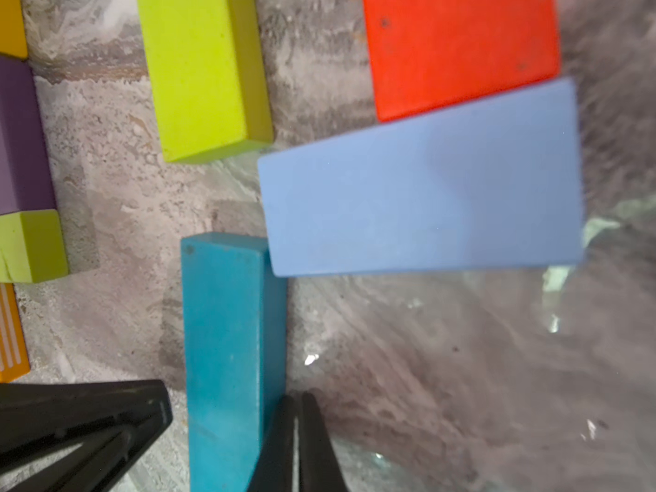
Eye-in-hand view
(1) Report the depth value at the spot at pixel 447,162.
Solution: That's 60 mm.
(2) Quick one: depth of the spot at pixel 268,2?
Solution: The depth is 82 mm.
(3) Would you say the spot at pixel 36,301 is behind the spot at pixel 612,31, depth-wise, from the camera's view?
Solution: yes
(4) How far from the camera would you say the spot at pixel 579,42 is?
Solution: Close to 63 mm.
